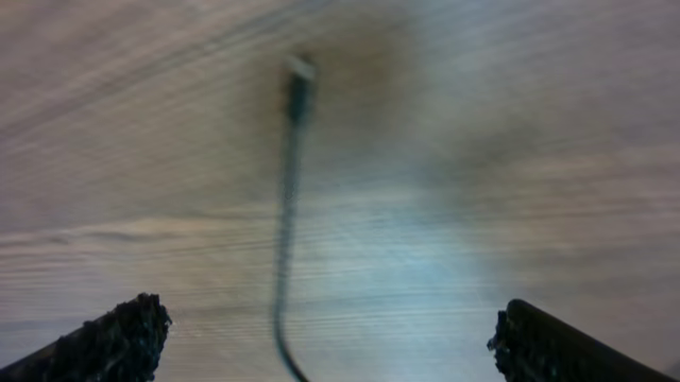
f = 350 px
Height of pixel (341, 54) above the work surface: 0.0 inches
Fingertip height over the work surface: 3.8 inches
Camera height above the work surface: 6.6 inches
